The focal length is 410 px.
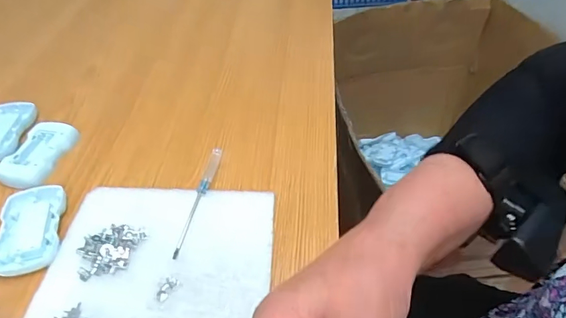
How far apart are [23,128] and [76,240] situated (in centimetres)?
20.2

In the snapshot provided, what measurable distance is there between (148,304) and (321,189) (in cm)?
18.5

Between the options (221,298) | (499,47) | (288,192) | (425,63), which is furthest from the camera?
(425,63)

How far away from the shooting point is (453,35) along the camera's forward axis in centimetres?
117.3

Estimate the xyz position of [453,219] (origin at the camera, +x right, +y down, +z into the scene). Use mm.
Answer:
(109, 38, 265)

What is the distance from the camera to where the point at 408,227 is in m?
0.242

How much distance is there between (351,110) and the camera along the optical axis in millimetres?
1368

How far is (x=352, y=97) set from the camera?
4.374ft

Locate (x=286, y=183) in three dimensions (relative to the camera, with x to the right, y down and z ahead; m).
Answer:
(0.003, 0.024, 0.406)

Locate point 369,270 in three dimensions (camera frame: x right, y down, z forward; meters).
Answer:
(0.046, 0.059, 0.220)

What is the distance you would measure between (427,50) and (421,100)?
0.693 feet

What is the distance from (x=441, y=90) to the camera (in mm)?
1359

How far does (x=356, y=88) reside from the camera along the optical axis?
1.303m

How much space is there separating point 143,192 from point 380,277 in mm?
258

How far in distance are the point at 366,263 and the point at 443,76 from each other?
4.047 ft

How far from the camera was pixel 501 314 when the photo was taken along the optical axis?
38.4 cm

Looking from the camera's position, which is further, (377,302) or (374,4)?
(374,4)

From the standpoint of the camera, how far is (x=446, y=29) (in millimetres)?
1148

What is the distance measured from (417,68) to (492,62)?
20.5cm

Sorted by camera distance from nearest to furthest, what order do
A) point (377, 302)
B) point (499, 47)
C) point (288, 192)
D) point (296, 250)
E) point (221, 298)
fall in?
1. point (377, 302)
2. point (221, 298)
3. point (296, 250)
4. point (288, 192)
5. point (499, 47)

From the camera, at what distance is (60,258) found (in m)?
0.352

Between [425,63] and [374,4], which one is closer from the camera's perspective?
[425,63]
